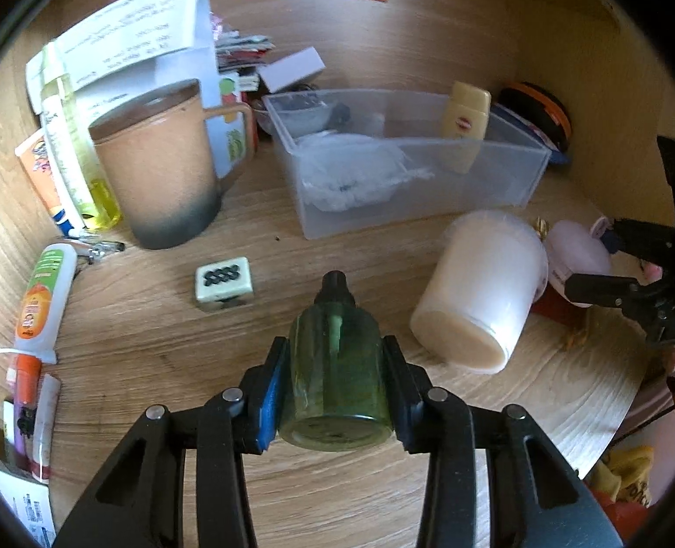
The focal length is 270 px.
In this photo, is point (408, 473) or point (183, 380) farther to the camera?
point (183, 380)

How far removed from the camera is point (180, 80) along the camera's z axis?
16.3 centimetres

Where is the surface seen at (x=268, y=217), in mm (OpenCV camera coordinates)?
(-56, -46, 211)

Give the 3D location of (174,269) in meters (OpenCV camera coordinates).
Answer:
(-0.119, -0.004, 0.171)

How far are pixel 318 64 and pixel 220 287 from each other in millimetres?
271

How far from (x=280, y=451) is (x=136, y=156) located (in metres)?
0.182

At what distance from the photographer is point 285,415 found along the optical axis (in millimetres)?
80

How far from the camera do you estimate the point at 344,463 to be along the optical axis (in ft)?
0.334

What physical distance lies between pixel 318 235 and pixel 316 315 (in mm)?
96

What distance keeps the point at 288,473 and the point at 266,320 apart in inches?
3.37

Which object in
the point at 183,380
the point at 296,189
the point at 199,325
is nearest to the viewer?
the point at 183,380

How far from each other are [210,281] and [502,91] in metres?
0.578

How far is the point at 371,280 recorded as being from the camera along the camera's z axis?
0.566ft

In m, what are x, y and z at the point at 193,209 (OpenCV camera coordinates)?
(-0.105, -0.047, 0.172)

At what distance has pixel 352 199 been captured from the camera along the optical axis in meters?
0.177

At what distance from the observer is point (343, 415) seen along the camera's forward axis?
0.073 meters

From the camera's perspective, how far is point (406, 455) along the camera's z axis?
0.341ft

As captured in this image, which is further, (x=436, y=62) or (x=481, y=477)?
(x=436, y=62)

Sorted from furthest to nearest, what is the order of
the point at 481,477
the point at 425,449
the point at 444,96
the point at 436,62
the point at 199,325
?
the point at 436,62 > the point at 444,96 > the point at 199,325 > the point at 481,477 > the point at 425,449

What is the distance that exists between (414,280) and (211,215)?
6.35 inches

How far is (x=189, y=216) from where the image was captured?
0.173m

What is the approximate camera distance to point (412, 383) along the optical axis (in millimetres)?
81

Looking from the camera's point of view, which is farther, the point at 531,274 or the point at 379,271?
the point at 379,271
